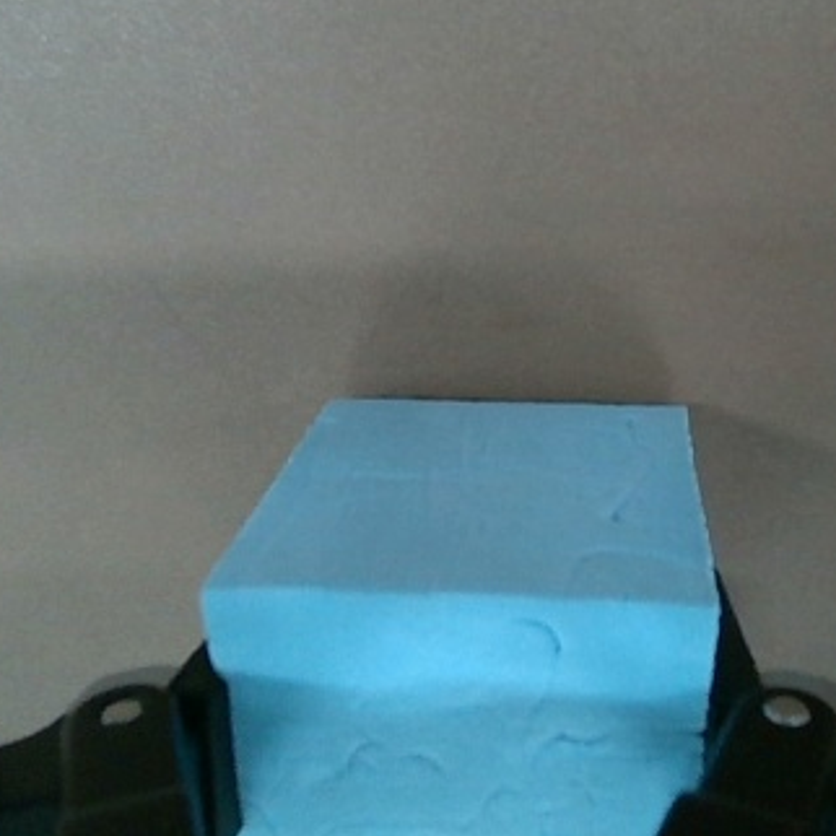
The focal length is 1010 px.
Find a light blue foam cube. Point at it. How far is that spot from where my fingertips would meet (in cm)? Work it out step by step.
Where the fingertips would meet: at (487, 651), depth: about 16.4 cm
Light blue foam cube: at (466, 611), depth: about 11.6 cm
Forward = object depth - fingertip depth = 11.6 - 16.4 = -4.8 cm
Right of the fingertips: about 0.1 cm
Down from the fingertips: about -2.3 cm
Distance = sqrt(forward^2 + right^2 + down^2) = sqrt((-4.8)^2 + 0.1^2 + (-2.3)^2) = 5.3 cm
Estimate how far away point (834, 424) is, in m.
0.169
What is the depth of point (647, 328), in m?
0.168
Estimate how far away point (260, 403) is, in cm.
17.3
